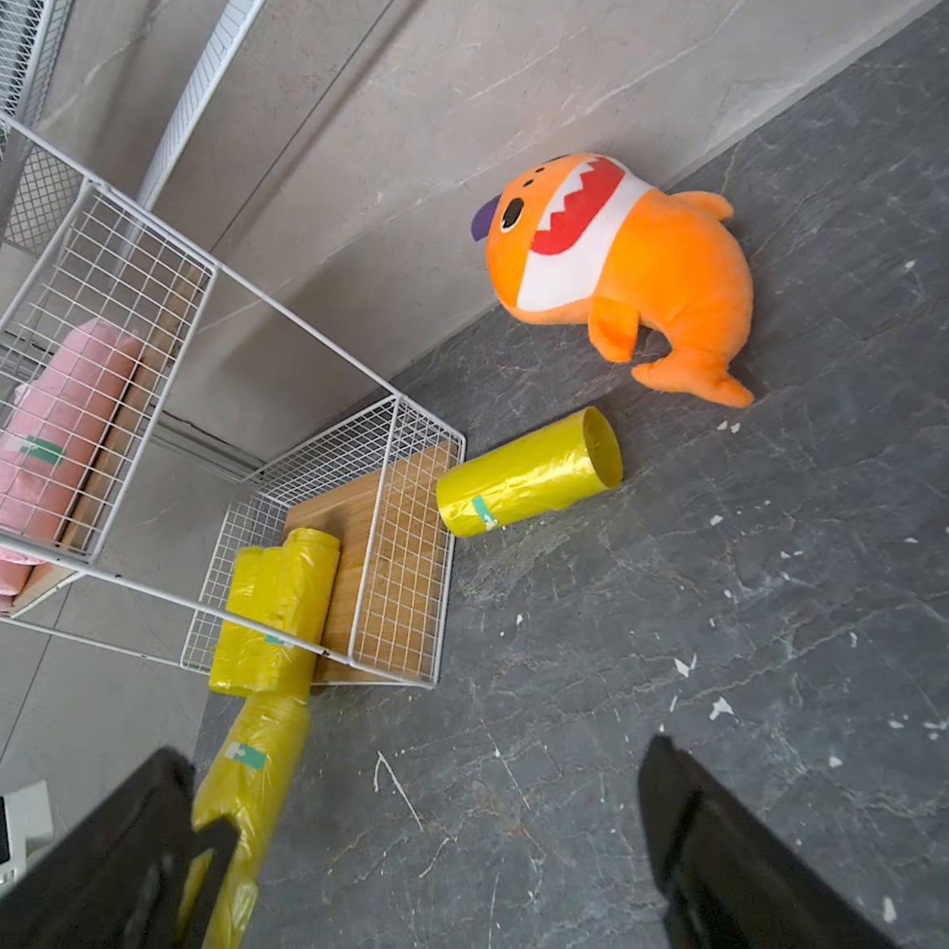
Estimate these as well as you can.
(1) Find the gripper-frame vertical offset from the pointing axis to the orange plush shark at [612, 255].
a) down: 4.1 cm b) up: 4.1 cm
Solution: b
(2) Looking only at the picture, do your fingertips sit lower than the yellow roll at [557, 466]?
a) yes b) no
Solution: a
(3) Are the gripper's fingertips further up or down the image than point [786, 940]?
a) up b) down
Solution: a
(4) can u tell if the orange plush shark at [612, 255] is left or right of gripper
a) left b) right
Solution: b
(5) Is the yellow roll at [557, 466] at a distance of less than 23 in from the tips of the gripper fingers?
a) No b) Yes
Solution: b
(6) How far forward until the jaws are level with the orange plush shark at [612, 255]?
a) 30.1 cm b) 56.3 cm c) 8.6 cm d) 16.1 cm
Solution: a
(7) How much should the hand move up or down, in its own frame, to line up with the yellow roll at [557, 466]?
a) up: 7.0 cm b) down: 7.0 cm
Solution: b
